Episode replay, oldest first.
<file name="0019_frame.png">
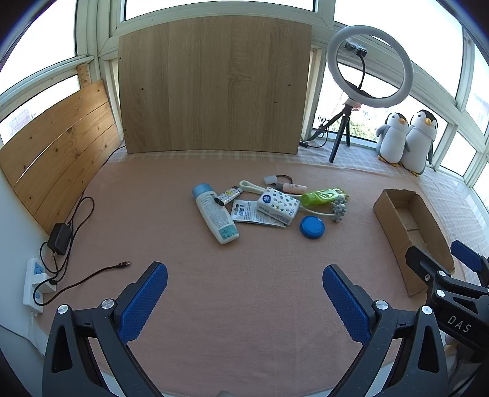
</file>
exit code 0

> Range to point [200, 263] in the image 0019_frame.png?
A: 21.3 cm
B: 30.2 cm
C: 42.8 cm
B
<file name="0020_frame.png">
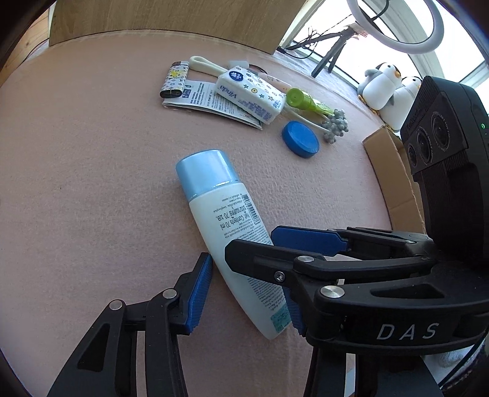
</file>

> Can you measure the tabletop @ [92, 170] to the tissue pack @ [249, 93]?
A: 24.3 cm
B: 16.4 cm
B
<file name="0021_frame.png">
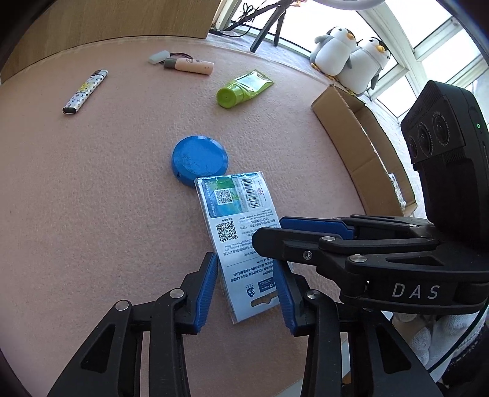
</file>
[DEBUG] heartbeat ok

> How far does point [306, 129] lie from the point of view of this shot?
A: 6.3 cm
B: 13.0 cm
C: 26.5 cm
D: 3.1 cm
C
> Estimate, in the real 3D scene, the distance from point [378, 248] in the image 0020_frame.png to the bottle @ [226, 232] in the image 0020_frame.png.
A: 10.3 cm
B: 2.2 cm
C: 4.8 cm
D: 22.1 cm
A
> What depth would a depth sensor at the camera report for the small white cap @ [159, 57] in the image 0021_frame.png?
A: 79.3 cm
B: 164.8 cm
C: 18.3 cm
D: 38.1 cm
C
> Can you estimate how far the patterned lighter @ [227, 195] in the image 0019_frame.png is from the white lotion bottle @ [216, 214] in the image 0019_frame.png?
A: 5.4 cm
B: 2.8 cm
A
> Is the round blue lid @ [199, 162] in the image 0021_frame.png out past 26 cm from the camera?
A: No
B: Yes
A
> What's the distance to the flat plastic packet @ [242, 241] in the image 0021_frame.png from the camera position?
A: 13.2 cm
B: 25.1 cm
A
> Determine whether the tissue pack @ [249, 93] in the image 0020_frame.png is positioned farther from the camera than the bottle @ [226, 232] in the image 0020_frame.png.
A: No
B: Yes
B
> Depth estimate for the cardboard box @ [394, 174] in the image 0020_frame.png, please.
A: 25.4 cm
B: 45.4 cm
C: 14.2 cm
A
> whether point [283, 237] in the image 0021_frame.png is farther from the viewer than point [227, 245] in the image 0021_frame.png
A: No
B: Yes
A
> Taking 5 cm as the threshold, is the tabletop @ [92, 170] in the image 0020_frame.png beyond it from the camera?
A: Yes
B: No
A
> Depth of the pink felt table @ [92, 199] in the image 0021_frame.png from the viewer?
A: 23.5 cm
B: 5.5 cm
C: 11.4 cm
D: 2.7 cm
C
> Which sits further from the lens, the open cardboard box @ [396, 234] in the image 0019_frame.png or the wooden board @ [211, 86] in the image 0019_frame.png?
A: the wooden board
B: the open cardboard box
A
